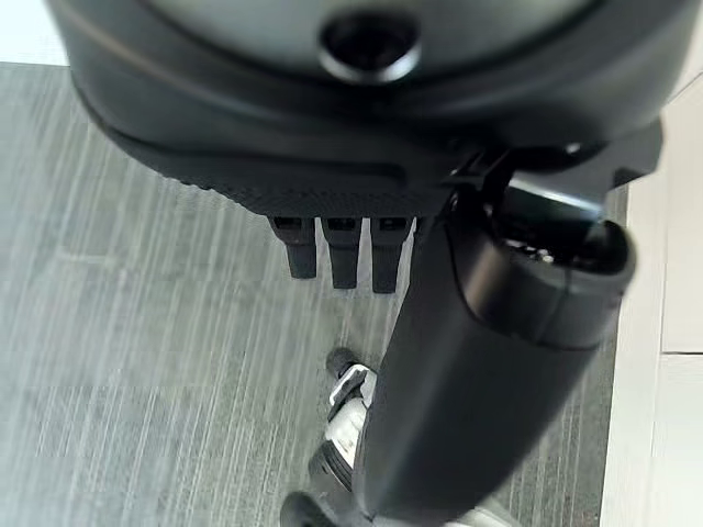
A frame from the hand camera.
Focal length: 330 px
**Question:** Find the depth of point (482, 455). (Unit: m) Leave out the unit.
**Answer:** 0.071

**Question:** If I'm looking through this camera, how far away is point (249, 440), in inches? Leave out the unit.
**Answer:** 23.0

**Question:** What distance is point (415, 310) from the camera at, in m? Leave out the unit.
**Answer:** 0.071

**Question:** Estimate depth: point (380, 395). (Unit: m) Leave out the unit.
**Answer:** 0.087

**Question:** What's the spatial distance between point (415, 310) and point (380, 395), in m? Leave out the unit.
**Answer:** 0.029

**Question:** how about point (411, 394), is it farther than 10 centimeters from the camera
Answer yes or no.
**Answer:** No.

